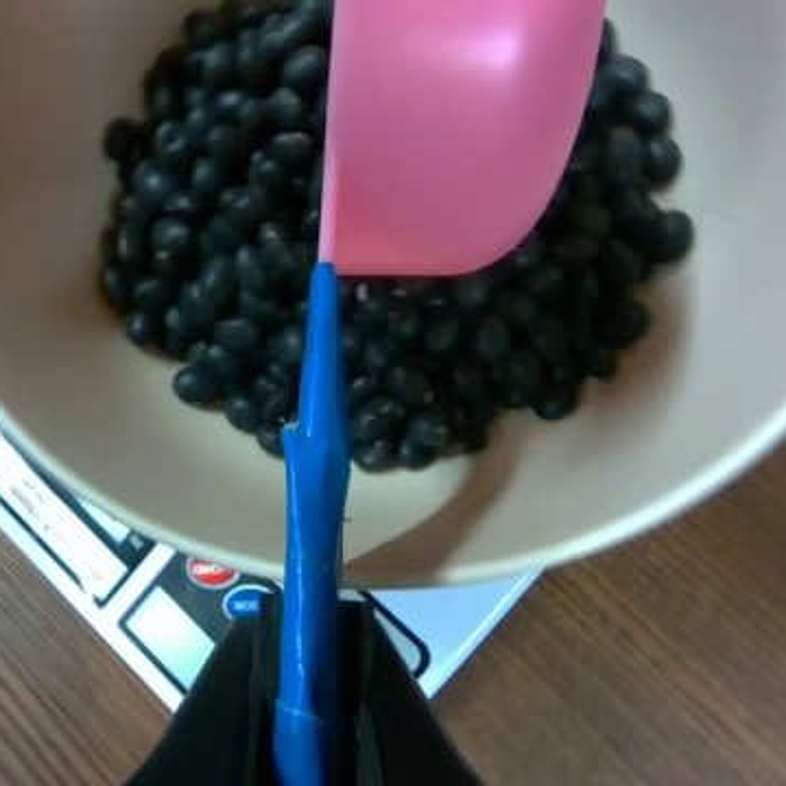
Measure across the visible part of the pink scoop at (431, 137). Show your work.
Real size ≈ 3.3 cm
Edge pixels: (326, 137), (573, 137)
Size in pixels = 573 − 326 = 247 px
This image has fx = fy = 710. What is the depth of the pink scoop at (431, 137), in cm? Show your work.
Depth = focal length × real size / size in pixels = 710 × 3.3 / 247 = 9.5 cm
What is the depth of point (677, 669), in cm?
18.5
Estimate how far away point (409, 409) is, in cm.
15.5
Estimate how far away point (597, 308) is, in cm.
15.4
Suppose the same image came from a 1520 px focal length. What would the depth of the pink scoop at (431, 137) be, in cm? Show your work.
Depth = focal length × real size / size in pixels = 1520 × 3.3 / 247 = 20.3 cm
